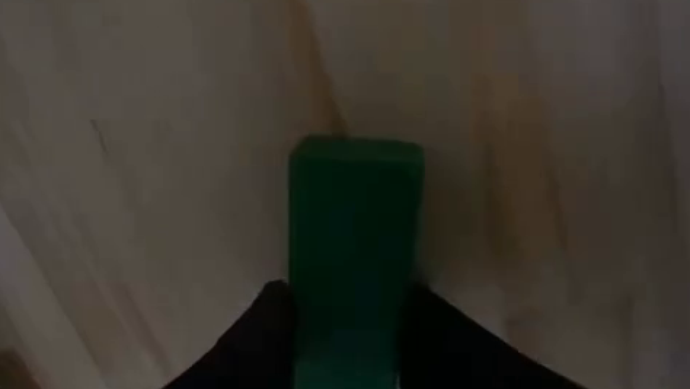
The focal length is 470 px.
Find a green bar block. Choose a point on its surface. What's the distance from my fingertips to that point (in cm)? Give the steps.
Where the fingertips would meet: pixel (355, 305), depth ≈ 11.0 cm
Green bar block: pixel (355, 177), depth ≈ 8.0 cm
Ahead = object depth − fingertip depth = 8.0 − 11.0 = -3.0 cm
Right of the fingertips ≈ -0.3 cm
Down from the fingertips ≈ -2.7 cm
Straight-line distance = √(ahead² + right² + down²) = √((-3.0)² + (-0.3)² + (-2.7)²) = 4.0 cm
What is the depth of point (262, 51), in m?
0.087
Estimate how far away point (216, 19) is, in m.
0.087
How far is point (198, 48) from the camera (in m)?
0.089
